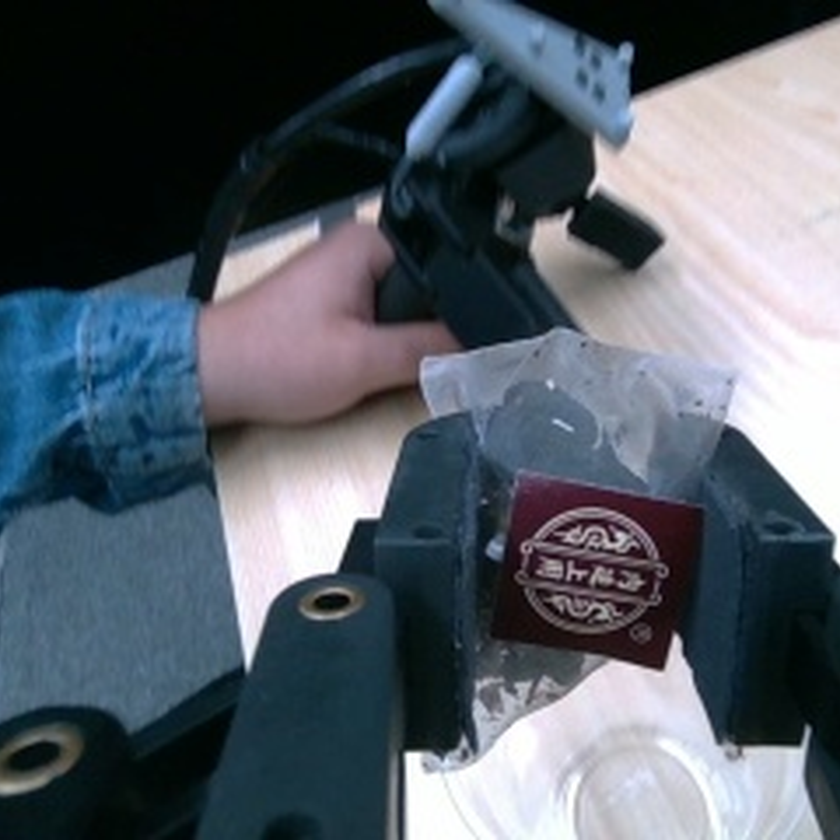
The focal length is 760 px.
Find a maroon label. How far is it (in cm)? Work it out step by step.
Position in the image: (603, 544)
Edge pixels: (510, 554), (688, 588)
Size in pixels = sqrt((688 - 510)^2 + (588 - 554)^2) = 181 px
True size ≈ 2.1 cm
Depth = focal length * true size / size in pixels = 760 * 2.1 / 181 = 8.8 cm
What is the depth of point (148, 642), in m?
1.041
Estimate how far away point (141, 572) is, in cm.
112.0
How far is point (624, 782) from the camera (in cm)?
21.5
